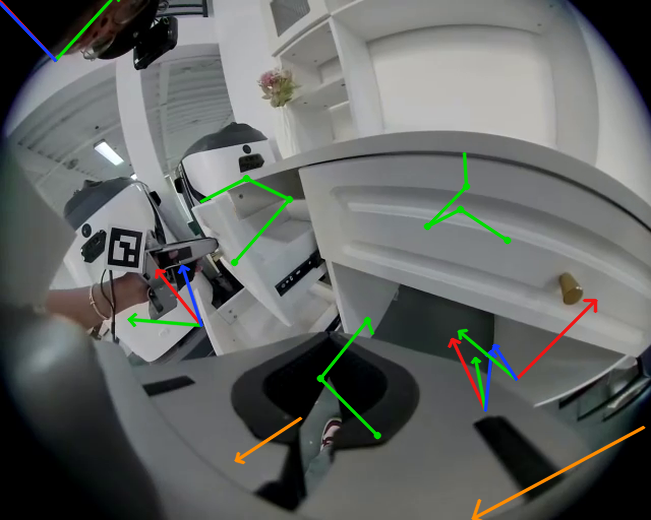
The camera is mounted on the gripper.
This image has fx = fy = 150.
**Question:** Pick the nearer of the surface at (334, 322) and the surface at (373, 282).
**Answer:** the surface at (334, 322)

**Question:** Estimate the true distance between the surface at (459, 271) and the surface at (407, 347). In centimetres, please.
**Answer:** 69.0 centimeters

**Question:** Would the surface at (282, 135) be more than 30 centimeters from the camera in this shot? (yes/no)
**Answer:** yes

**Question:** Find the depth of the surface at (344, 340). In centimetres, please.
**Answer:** 9.2 centimeters

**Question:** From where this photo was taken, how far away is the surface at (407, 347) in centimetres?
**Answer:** 63.3 centimeters

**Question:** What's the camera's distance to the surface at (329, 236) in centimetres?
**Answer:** 21.9 centimeters

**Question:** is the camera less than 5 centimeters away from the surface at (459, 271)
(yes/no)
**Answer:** no

